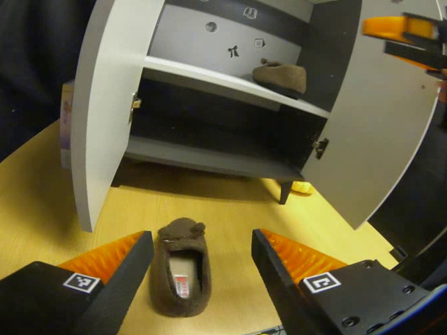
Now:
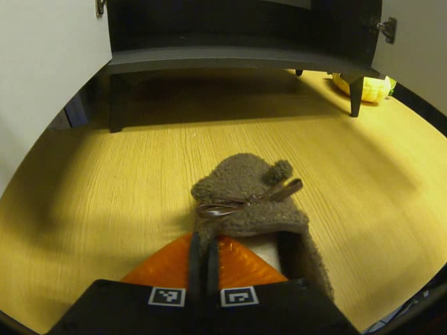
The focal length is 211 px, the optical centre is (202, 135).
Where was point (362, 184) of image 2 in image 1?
hidden
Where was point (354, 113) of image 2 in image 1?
[282, 202]
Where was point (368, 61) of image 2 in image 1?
[300, 167]
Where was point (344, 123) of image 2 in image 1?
[270, 208]
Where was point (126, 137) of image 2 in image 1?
[122, 192]
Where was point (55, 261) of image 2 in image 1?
[70, 257]
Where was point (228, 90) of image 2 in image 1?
[196, 170]
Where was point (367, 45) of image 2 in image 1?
[304, 154]
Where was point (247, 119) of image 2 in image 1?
[202, 195]
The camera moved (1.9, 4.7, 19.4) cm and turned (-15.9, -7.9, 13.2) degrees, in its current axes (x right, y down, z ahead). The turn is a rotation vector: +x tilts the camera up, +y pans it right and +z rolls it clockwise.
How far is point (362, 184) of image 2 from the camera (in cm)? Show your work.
In image 1: hidden, so can't triangulate
Estimated depth ≈ 23.1 cm
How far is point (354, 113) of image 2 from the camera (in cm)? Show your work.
In image 1: (282, 202)
Lens distortion: too large to triangulate
Estimated depth ≈ 36.8 cm
